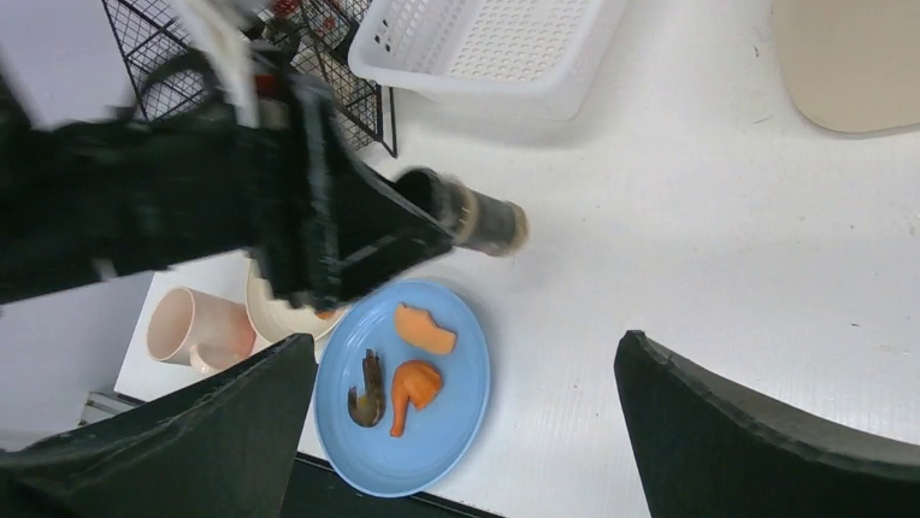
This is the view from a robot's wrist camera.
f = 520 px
- how far is the hand from the blue plate near x=388, y=465 at the finger tips
In m, please. Leave out the unit.
= 0.375
